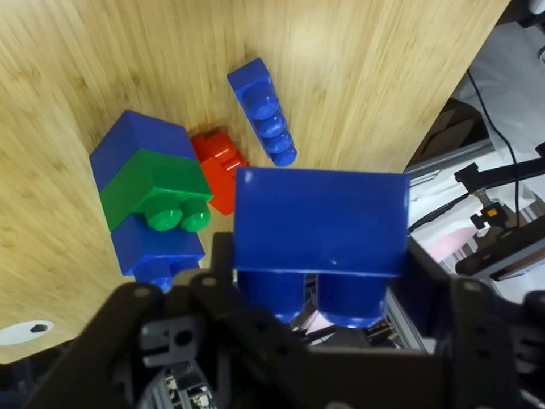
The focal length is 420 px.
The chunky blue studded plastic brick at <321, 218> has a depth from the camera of 0.14 m.
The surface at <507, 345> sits 0.09 m from the camera.
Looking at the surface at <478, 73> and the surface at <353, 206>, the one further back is the surface at <478, 73>.
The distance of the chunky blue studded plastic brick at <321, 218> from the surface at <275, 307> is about 0.04 m.
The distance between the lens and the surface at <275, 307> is 0.15 m.
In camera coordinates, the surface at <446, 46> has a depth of 0.44 m.
